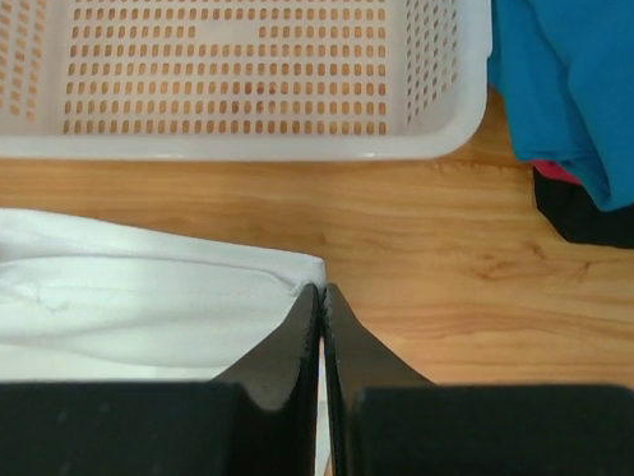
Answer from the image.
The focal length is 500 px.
[request] What depth would a depth sensor at the camera report for the spot at (462, 31)? Tell me briefly.
[reply] Roughly 28.5cm from the viewpoint.
[request] What depth would a depth sensor at the camera report for the spot at (83, 64)? Tell me briefly.
[reply] Roughly 39.2cm from the viewpoint.
[request] What depth would a depth sensor at the camera report for the spot at (49, 141)? Tell me briefly.
[reply] Roughly 28.0cm from the viewpoint.
